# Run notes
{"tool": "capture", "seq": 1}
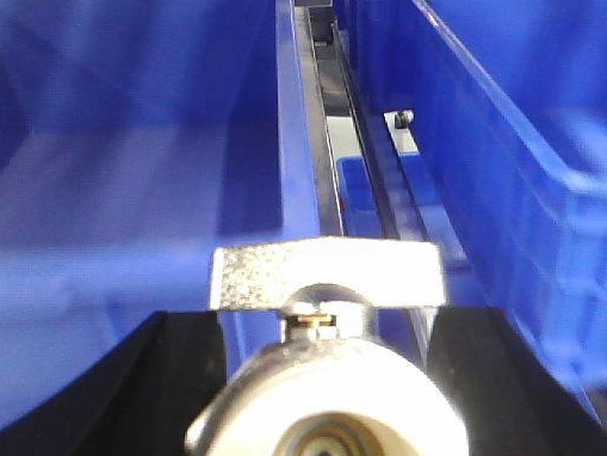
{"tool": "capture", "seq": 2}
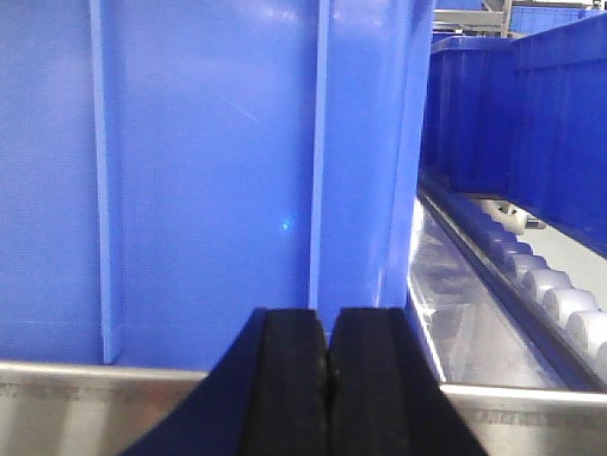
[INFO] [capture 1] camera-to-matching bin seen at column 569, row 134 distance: 66.5 centimetres
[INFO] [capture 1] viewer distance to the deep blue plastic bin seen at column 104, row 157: 65.1 centimetres
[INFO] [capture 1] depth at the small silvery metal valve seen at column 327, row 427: 9.6 centimetres
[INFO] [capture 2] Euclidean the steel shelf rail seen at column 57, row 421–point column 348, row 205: 12.8 centimetres
